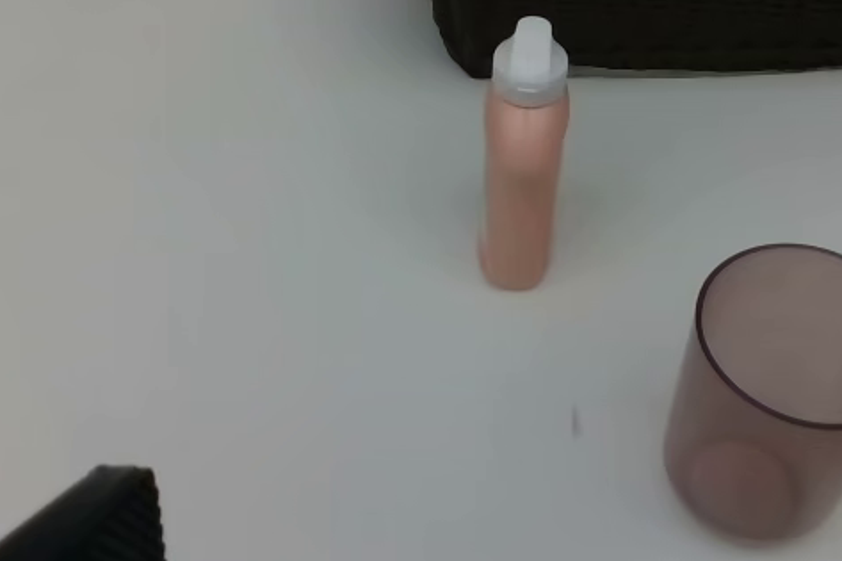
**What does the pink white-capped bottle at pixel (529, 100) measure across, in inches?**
I'd put it at 1.1 in.

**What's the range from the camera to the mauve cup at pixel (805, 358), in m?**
0.392 m, roughly.

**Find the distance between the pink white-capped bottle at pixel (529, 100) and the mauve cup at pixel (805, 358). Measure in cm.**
Straight line: 13.7 cm.

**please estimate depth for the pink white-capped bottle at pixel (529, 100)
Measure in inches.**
Around 15.6 in.

